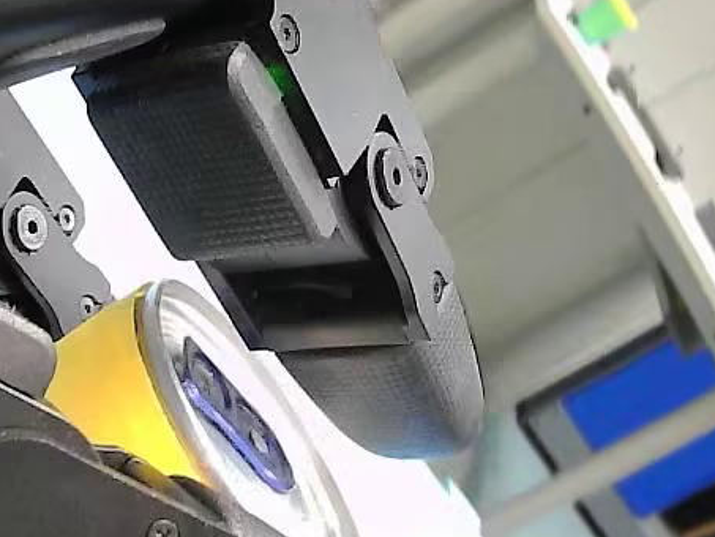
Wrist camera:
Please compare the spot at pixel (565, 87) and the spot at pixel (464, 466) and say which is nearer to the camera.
The spot at pixel (565, 87)
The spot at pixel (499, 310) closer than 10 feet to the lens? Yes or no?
Yes
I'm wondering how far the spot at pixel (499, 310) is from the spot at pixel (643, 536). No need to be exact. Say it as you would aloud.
Three feet
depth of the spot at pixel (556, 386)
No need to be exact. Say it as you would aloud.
Nine feet
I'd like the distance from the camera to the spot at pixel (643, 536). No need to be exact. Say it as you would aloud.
Nine feet
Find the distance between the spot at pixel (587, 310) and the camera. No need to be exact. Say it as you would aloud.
Eight feet
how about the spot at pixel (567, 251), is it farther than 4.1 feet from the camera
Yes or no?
Yes
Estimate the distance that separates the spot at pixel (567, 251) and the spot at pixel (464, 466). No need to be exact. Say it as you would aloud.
Two feet
